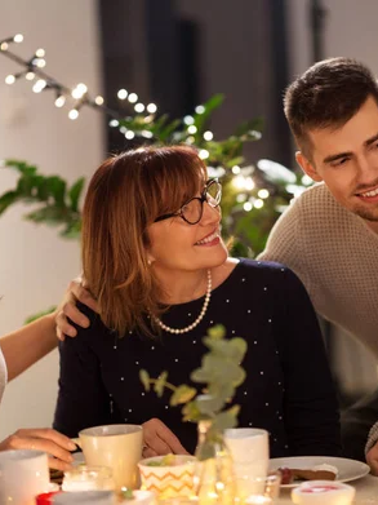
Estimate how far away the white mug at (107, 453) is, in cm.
183.7
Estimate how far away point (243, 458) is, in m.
1.688
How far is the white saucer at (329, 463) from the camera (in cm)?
197.2
